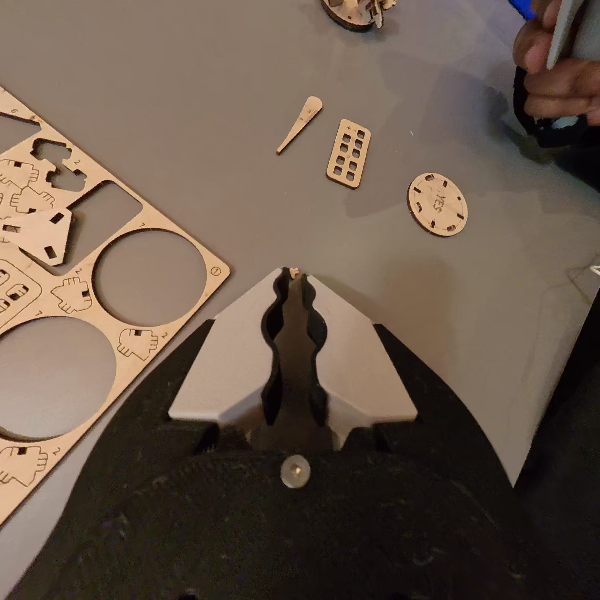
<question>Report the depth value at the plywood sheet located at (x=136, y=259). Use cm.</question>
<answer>13.4 centimeters</answer>
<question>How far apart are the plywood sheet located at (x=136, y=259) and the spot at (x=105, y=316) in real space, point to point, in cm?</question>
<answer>3.2 centimeters</answer>
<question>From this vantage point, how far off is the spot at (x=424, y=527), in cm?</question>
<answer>4.3 centimeters</answer>
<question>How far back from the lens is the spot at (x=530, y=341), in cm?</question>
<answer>19.0 centimeters</answer>
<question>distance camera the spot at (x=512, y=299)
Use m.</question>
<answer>0.195 meters</answer>
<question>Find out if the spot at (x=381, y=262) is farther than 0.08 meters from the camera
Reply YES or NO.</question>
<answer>YES</answer>
